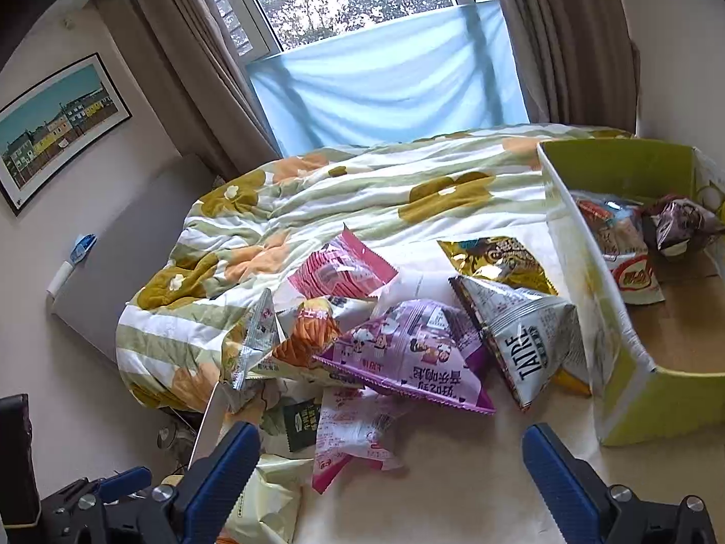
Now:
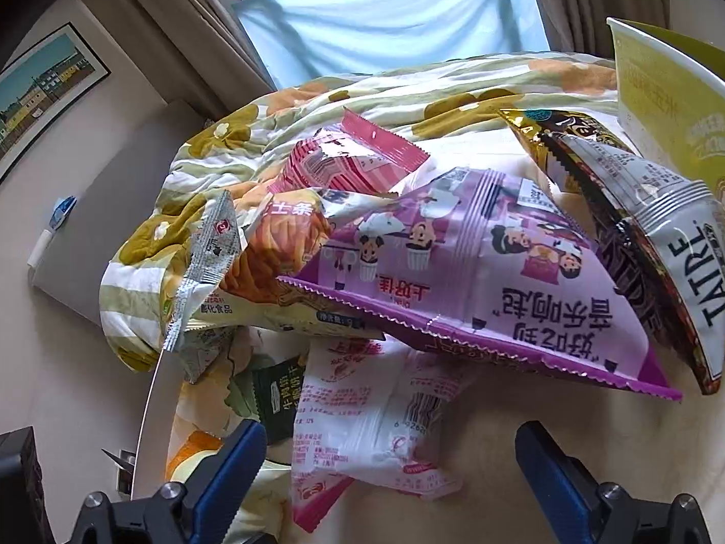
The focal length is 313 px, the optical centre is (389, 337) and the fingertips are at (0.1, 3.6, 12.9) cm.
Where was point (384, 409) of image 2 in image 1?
[363, 421]
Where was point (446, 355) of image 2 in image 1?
[395, 396]
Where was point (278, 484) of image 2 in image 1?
[302, 469]
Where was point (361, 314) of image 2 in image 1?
[352, 376]
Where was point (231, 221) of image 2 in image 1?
[271, 310]
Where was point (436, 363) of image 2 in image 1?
[391, 400]
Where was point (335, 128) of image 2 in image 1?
[337, 243]
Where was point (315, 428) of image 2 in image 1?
[329, 430]
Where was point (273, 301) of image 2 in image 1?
[305, 366]
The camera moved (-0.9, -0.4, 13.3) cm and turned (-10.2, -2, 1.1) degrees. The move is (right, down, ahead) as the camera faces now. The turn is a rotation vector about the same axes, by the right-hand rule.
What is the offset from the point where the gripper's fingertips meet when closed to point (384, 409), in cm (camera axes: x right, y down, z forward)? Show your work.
In image 1: (363, 421)
Lens distortion: small
With the camera's turn undone = (363, 421) rotated by (10.2, 2, -1.1) degrees = (376, 364)
Parallax in y = 364 - 409 = -45 px
Pixels from centre = 364 - 337 = 27 px
Depth = (focal length * move down - pixels from centre * move ahead) / parallax = (313 * (-0.4) - 27 * 13.3) / (-45) = (-125.2 - 359.1) / (-45) = -484.3 / (-45) = 10.8 cm
Right of the camera = (x - centre x) * depth / focal length = (384 - 389) * 10.8 / 313 = -0.2 cm
Down from the camera = (y - centre y) * depth / focal length = (409 - 337) * 10.8 / 313 = 2.5 cm
Offset = (right, down, depth) - fingertips = (-0.2, 2.5, 10.8) - (0.1, 3.6, 12.9) = (-0.3, -1.1, -2.1) cm
Between the fingers? maybe
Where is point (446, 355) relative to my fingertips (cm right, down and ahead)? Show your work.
In image 1: (395, 396)
Lens distortion: small
With the camera's turn undone = (395, 396) rotated by (10.2, 2, -1.1) degrees = (406, 339)
Parallax in x = 406 - 446 = -40 px
Pixels from centre = 406 - 389 = 17 px
Depth = (focal length * move right - pixels from centre * move ahead) / parallax = (313 * (-0.9) - 17 * 13.3) / (-40) = (-281.7 - 226.1) / (-40) = -507.8 / (-40) = 12.7 cm
Right of the camera = (x - centre x) * depth / focal length = (446 - 389) * 12.7 / 313 = 2.3 cm
Down from the camera = (y - centre y) * depth / focal length = (355 - 337) * 12.7 / 313 = 0.7 cm
Offset = (right, down, depth) - fingertips = (2.3, 0.7, 12.7) - (0.1, 3.6, 12.9) = (2.2, -2.9, -0.2) cm
Between the fingers? no
